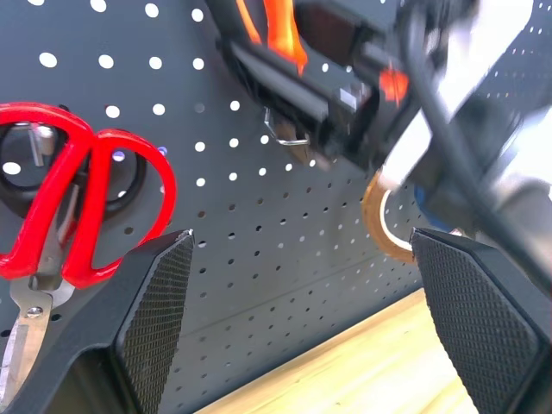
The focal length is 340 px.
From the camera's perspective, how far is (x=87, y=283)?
6.78 inches

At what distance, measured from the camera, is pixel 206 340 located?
0.953 ft

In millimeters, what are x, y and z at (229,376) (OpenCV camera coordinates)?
(-45, 164, 330)

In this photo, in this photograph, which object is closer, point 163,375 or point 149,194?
point 163,375

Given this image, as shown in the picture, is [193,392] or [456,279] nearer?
[456,279]

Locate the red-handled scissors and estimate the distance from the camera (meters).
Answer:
(70, 198), 0.158 meters

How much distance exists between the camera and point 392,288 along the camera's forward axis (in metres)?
0.446

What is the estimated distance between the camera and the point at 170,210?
182mm

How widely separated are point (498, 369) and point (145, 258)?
3.07 inches

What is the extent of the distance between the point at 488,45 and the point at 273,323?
0.286 meters

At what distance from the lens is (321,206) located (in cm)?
29.2

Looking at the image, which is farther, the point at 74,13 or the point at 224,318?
the point at 224,318

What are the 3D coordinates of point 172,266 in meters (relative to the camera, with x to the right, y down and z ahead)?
(-0.026, 0.015, 0.085)

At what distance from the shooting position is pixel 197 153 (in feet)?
0.673

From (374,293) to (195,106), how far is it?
1.090 ft

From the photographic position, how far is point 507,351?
64mm

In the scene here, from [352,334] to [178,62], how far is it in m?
0.358

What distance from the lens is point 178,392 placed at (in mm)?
299
